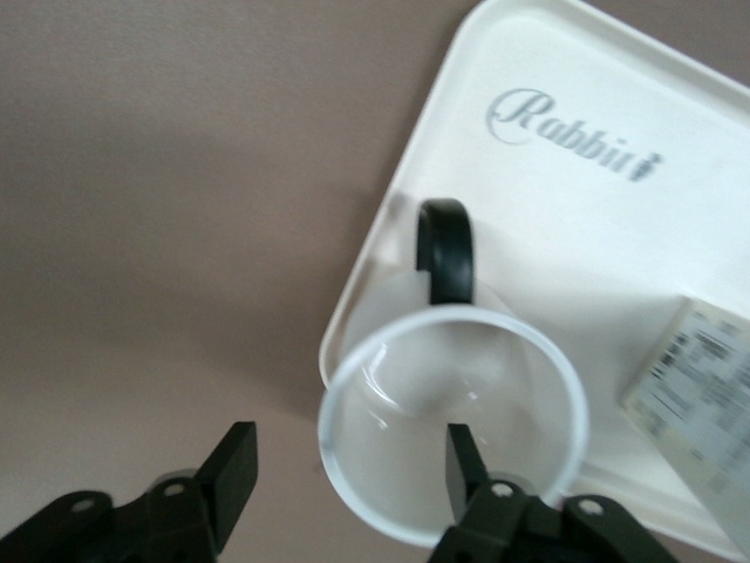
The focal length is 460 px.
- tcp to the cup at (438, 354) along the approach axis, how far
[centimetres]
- 8.2 centimetres or so.
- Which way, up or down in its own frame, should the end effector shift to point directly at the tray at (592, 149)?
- You'd move up.
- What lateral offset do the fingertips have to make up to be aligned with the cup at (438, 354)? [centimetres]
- About 4.2 centimetres right, I think.
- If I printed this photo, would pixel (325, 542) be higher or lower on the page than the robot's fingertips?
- Pixel (325, 542) is lower in the photo.
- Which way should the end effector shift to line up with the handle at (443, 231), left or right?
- right
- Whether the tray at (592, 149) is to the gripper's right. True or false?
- True
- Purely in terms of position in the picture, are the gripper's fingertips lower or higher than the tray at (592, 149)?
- In the picture, the gripper's fingertips appear lower than the tray at (592, 149).
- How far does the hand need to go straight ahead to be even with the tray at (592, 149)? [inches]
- Around 2.6 inches forward.
